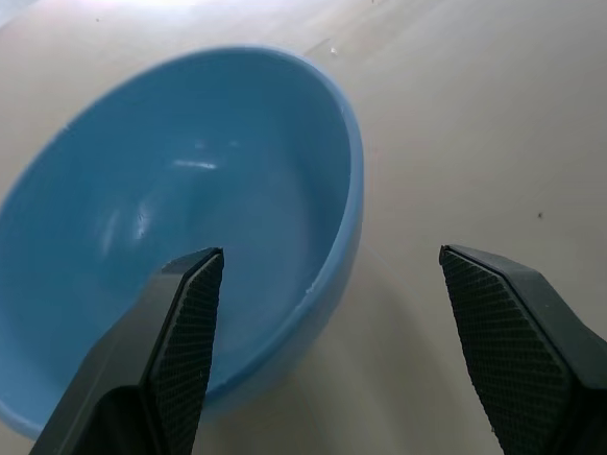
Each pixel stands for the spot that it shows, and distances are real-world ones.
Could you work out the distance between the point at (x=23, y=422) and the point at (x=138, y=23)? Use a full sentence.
The point at (x=23, y=422) and the point at (x=138, y=23) are 13.5 inches apart.
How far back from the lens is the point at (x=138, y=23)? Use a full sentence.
The scene depth at the point at (x=138, y=23) is 13.8 inches.
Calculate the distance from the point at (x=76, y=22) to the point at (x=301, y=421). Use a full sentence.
The 3D distance between the point at (x=76, y=22) and the point at (x=301, y=421) comes to 17.9 inches.
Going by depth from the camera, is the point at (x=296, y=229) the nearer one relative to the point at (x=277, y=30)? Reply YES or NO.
YES
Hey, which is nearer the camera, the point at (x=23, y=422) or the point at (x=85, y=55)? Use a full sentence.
In this photo, of the point at (x=23, y=422) and the point at (x=85, y=55), the one closer to the camera is the point at (x=23, y=422).
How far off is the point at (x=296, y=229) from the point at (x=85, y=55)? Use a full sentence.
The distance separating the point at (x=85, y=55) and the point at (x=296, y=229) is roughly 12.6 inches.
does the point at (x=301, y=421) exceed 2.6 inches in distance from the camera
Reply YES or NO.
YES
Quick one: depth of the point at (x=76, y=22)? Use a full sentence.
Looking through the camera, the point at (x=76, y=22) is about 16.3 inches away.
